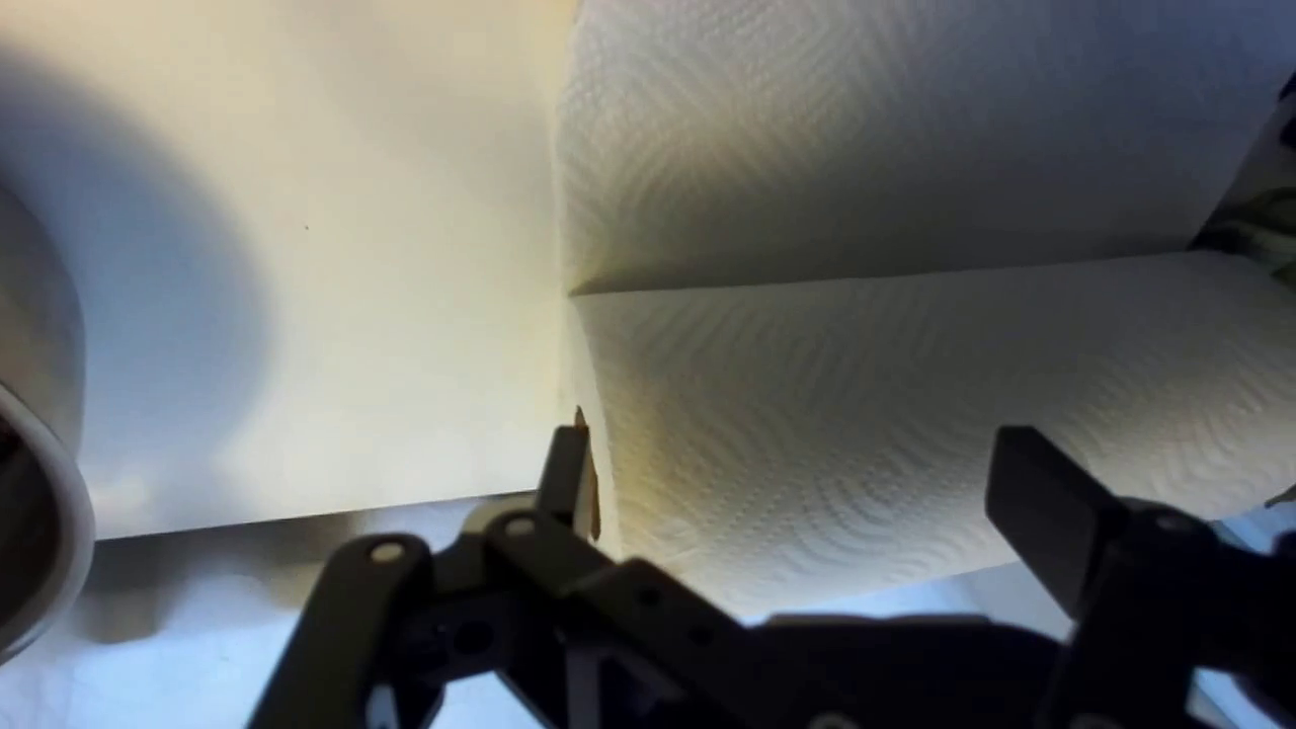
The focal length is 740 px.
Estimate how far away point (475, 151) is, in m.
0.218
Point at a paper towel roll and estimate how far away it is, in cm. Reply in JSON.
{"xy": [798, 403], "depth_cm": 22.8}
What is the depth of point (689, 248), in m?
0.268
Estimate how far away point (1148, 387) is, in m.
0.256
